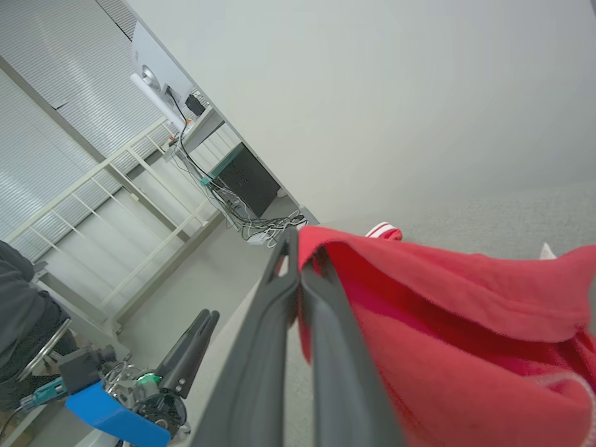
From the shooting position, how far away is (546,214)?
12.57 inches

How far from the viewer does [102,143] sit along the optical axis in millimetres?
2247

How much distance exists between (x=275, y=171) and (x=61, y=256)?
1.951 meters

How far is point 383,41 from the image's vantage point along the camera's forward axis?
1.955ft

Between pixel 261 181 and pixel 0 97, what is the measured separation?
5.890 feet

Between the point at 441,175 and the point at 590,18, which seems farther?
the point at 441,175

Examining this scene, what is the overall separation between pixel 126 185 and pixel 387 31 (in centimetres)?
233.3

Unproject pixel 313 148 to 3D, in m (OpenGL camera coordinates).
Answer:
(0.048, 0.239, -0.961)

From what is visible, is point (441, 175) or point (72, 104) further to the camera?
point (72, 104)

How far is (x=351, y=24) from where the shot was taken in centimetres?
60.9

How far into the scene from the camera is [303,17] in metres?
0.656

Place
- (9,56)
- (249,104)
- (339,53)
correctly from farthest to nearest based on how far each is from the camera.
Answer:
(9,56) > (249,104) > (339,53)

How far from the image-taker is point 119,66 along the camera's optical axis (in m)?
2.258

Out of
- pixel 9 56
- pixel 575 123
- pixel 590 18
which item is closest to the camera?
pixel 590 18

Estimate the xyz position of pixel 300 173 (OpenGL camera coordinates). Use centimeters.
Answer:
(1.0, 18.4, -111.0)

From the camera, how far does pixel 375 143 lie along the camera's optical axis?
0.799m

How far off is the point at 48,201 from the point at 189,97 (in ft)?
4.594

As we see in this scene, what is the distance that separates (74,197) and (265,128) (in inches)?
75.17

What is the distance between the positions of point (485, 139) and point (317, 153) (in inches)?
19.02

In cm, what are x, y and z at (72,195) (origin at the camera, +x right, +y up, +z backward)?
(-162.6, 20.1, -218.5)

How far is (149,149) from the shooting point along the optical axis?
2423 mm

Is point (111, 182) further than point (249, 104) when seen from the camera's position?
Yes

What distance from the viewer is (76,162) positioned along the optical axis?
2.181m
